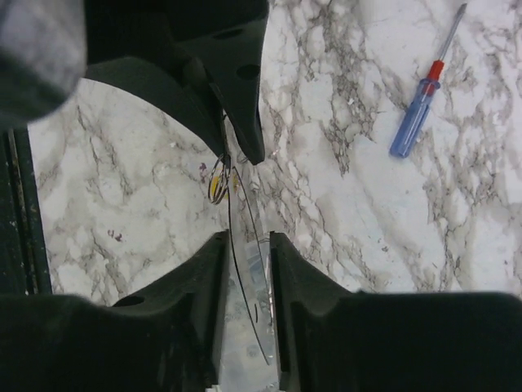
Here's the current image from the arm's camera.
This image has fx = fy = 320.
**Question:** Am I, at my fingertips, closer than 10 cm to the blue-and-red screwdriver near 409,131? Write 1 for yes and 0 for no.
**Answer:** 0

